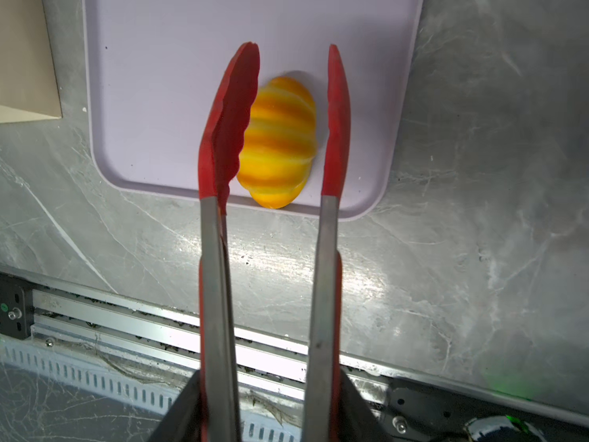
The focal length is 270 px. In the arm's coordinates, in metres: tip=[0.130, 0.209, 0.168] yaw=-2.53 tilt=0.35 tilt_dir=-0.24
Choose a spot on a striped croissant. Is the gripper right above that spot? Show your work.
Striped croissant: at (278, 152)
Spot straight below the gripper: (264, 381)
Gap right in the picture ≈ -0.016 m (measured parallel to the ground, though from here the point appears right of the landing spot)
Gap up in the picture ≈ 0.080 m
Picture right, in the arm's axes = (cos(yaw), sin(yaw)) = (cos(-2.53), sin(-2.53)) = (-0.819, -0.574)
Picture up, in the arm's axes = (-sin(yaw), cos(yaw)) = (0.574, -0.819)
Move = gap right · picture right + gap up · picture up = -0.016 · (-0.819, -0.574) + 0.080 · (0.574, -0.819) = (0.059, -0.056) m
Target = tip + move = (0.130, 0.209) + (0.059, -0.056) = (0.189, 0.153) m
Length of the move = √(0.059² + (-0.056)²) = 0.081 m
Lined up (within 0.02 m)? 0.081 ≥ 0.02, so no
